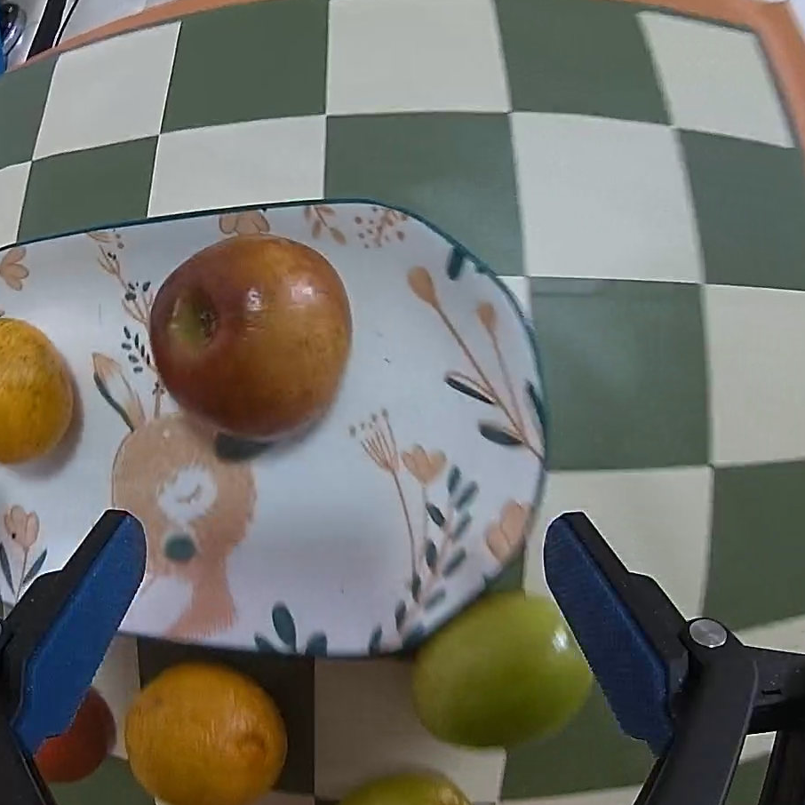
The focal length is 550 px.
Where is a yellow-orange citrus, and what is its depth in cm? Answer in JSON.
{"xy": [7, 388], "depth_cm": 16.8}
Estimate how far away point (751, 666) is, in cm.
5.5
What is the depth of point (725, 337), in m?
0.19
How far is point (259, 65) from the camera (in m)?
0.23
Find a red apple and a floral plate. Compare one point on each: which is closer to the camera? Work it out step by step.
Red apple: pixel (251, 335), depth ≈ 14.6 cm
Floral plate: pixel (463, 386), depth ≈ 18.7 cm
Comparison: 14.6 < 18.7
Answer: red apple
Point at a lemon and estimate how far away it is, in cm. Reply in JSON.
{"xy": [205, 735], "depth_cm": 14.8}
